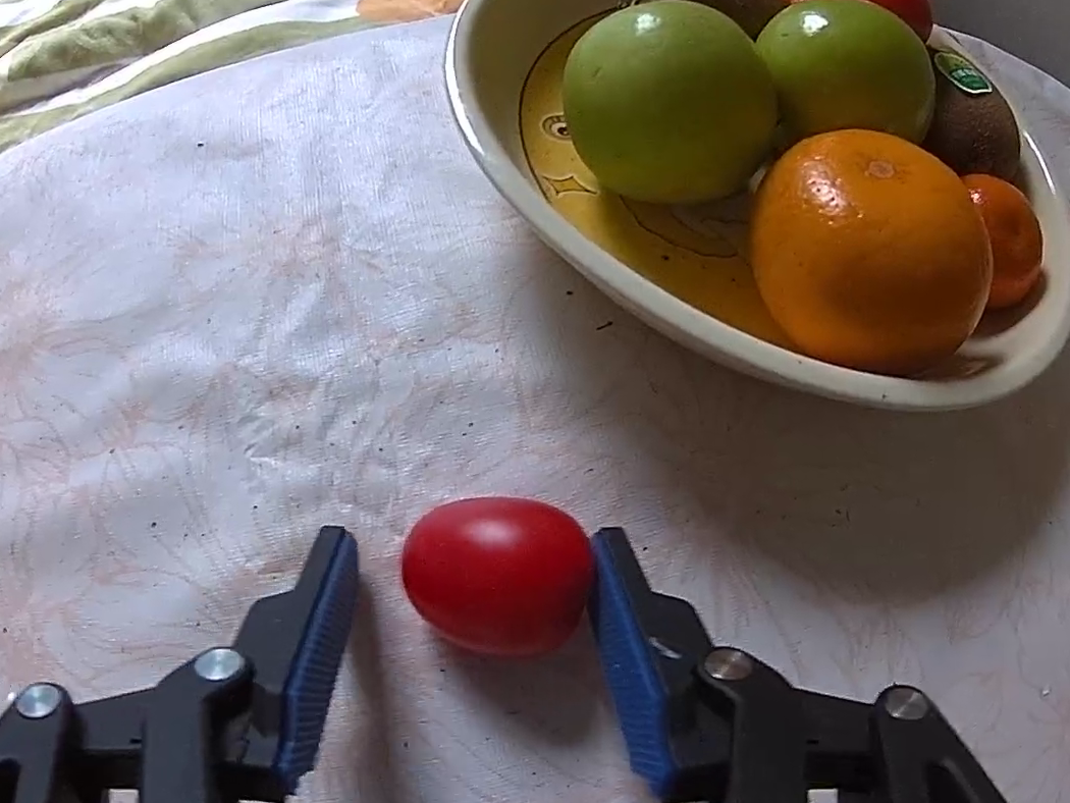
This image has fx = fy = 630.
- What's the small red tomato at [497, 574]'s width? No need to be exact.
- approx. 3 cm
